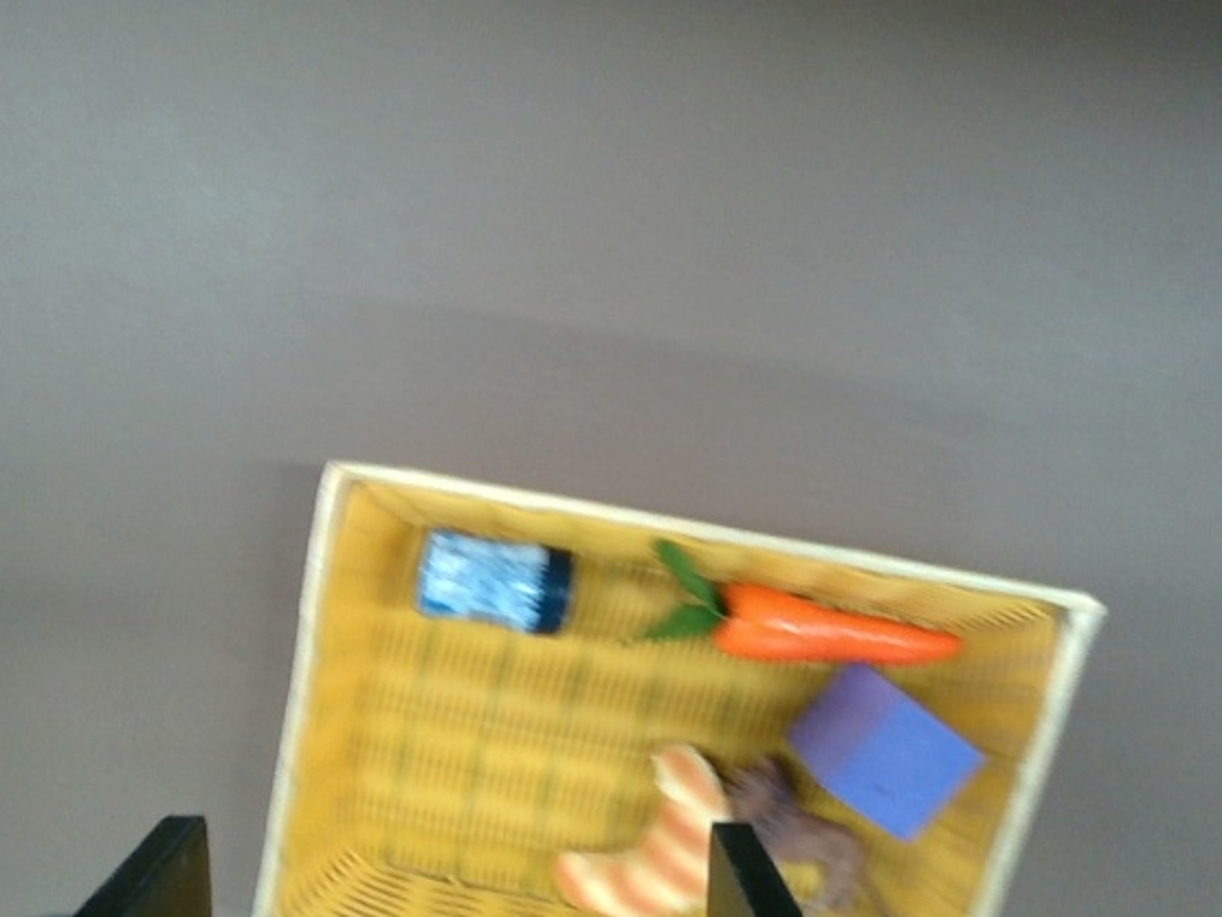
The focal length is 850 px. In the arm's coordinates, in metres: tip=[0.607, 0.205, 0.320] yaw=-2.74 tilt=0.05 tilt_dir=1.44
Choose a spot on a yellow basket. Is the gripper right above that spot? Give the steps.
Yellow basket: at (458, 753)
Going straight down, the gripper lands at: (511, 562)
Gap right in the picture ≈ -0.035 m
Gap up in the picture ≈ -0.124 m
Picture right, in the arm's axes = (cos(yaw), sin(yaw)) = (cos(-2.74), sin(-2.74)) = (-0.920, -0.391)
Picture up, in the arm's axes = (-sin(yaw), cos(yaw)) = (0.391, -0.920)
Move = gap right × picture right + gap up × picture up = -0.035 × (-0.920, -0.391) + (-0.124) × (0.391, -0.920) = (-0.016, 0.128) m
Goal = tip + move = (0.607, 0.205) + (-0.016, 0.128) = (0.591, 0.333) m
Distance to move = √((-0.016)² + 0.128²) = 0.129 m
Lined up (within 0.02 m)? 0.129 ≥ 0.02, so no
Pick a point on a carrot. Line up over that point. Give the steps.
Carrot: at (754, 621)
Going straight down, the gripper lands at: (511, 562)
Gap right in the picture ≈ 0.127 m
Gap up in the picture ≈ -0.034 m
Picture right, in the arm's axes = (cos(yaw), sin(yaw)) = (cos(-2.74), sin(-2.74)) = (-0.920, -0.391)
Picture up, in the arm's axes = (-sin(yaw), cos(yaw)) = (0.391, -0.920)
Move = gap right × picture right + gap up × picture up = 0.127 × (-0.920, -0.391) + (-0.034) × (0.391, -0.920) = (-0.130, -0.018) m
Goal = tip + move = (0.607, 0.205) + (-0.130, -0.018) = (0.477, 0.187) m
Distance to move = √((-0.130)² + (-0.018)²) = 0.131 m
Already lined up (within 0.02 m)? 0.131 ≥ 0.02, so no
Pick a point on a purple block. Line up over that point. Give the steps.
Purple block: at (867, 737)
Going straight down, the gripper lands at: (511, 562)
Gap right in the picture ≈ 0.179 m
Gap up in the picture ≈ -0.089 m
Picture right, in the arm's axes = (cos(yaw), sin(yaw)) = (cos(-2.74), sin(-2.74)) = (-0.920, -0.391)
Picture up, in the arm's axes = (-sin(yaw), cos(yaw)) = (0.391, -0.920)
Move = gap right × picture right + gap up × picture up = 0.179 × (-0.920, -0.391) + (-0.089) × (0.391, -0.920) = (-0.199, 0.012) m
Goal = tip + move = (0.607, 0.205) + (-0.199, 0.012) = (0.408, 0.217) m
Distance to move = √((-0.199)² + 0.012²) = 0.199 m
Already lined up (within 0.02 m)? 0.199 ≥ 0.02, so no
